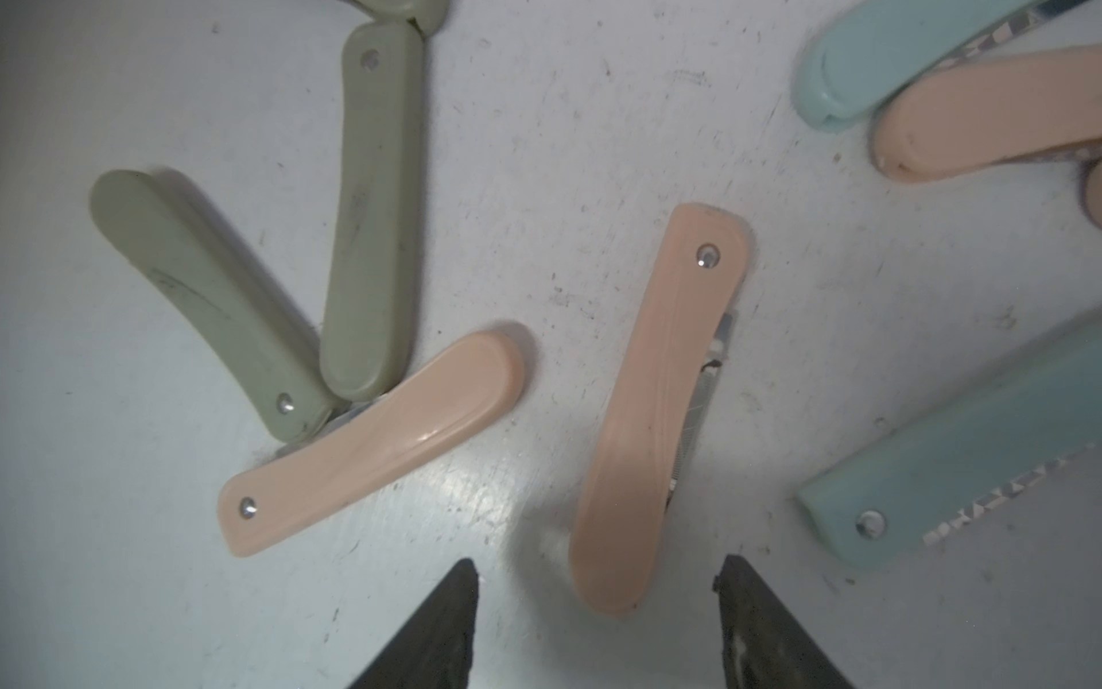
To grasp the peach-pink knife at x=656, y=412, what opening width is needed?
approx. 1.0 inches
